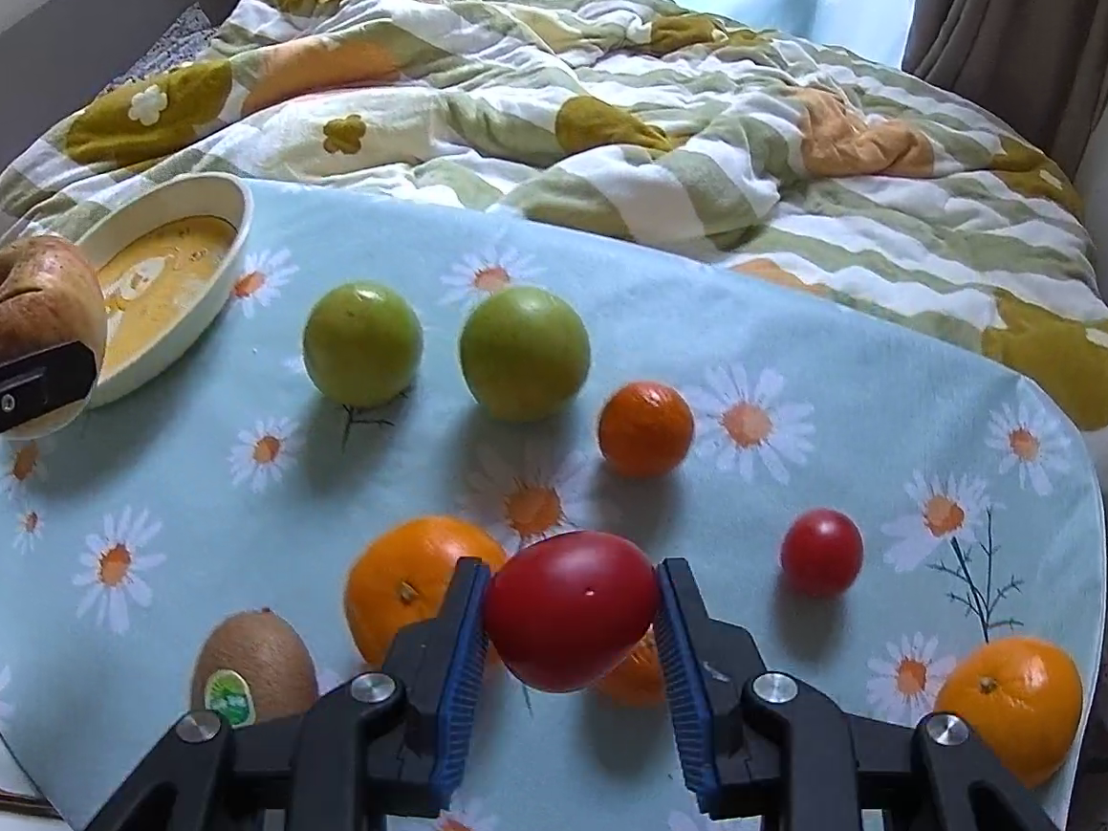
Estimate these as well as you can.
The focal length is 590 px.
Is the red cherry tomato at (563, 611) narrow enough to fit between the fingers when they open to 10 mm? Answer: No.
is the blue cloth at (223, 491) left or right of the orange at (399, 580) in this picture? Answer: Left.
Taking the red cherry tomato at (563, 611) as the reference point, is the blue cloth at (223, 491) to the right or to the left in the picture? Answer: Left.
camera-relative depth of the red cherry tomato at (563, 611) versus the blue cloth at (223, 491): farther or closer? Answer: Closer.
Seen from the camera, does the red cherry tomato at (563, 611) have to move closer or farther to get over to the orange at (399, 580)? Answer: Farther.
